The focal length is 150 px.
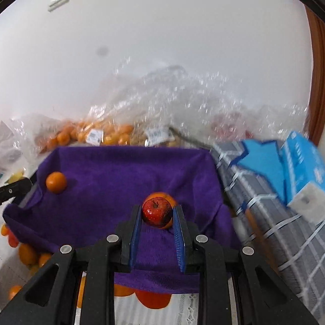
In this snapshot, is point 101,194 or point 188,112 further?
point 188,112

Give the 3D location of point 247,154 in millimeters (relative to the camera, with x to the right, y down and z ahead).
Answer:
(137, -14, 220)

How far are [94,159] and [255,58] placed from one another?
0.458 meters

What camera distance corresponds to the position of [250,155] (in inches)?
8.66

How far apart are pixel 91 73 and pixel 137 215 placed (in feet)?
1.387

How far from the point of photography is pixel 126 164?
0.910ft

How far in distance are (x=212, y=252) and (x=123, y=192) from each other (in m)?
0.184

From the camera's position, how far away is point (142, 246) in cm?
15.7

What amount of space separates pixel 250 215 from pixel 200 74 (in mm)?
333

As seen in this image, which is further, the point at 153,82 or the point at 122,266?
the point at 153,82

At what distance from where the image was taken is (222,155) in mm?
213

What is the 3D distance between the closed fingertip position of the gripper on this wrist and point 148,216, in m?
0.013

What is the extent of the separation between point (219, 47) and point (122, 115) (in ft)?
0.996

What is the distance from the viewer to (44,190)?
0.720ft

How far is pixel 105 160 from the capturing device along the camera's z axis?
282mm

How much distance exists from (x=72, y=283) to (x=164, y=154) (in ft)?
0.772

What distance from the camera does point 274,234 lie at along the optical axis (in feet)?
0.373

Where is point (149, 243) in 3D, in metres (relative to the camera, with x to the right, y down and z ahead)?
(-0.014, 0.093, 0.161)

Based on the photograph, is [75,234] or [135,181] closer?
[75,234]

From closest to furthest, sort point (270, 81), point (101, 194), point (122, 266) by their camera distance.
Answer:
1. point (122, 266)
2. point (101, 194)
3. point (270, 81)

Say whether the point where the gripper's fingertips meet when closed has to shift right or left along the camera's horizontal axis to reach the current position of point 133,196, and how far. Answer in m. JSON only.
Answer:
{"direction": "left", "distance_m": 0.039}

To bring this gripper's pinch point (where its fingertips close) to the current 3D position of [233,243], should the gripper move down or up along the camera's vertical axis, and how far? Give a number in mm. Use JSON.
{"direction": "down", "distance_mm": 42}

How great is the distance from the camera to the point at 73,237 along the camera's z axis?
16.2 cm

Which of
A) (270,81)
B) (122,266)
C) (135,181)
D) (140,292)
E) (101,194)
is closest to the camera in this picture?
(122,266)

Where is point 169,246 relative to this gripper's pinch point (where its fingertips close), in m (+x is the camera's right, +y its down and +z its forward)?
(0.012, 0.051, 0.027)

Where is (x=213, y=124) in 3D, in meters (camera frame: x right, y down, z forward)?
(0.115, -0.086, 0.329)

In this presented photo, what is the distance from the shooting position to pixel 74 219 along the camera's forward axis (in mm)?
185
